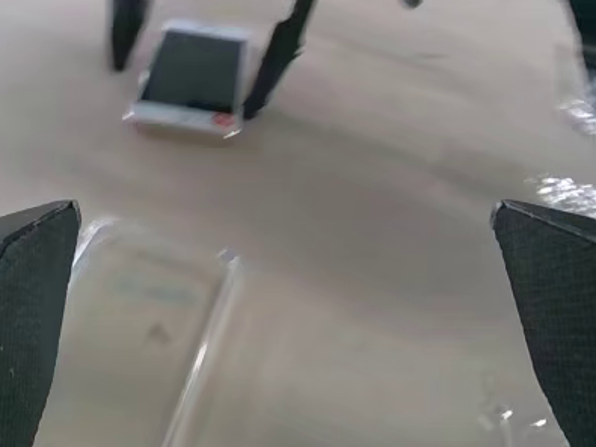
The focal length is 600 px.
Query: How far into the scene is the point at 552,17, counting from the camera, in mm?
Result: Close to 502 mm.
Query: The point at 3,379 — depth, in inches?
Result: It's 2.6 in away.
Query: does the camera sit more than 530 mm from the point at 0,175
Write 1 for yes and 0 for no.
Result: 0
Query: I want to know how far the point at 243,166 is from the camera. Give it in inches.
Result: The camera is 10.8 in from the point at 243,166.
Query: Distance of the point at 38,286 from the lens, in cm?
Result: Around 7.8 cm.
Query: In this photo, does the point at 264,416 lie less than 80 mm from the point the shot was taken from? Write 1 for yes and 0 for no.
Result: 0
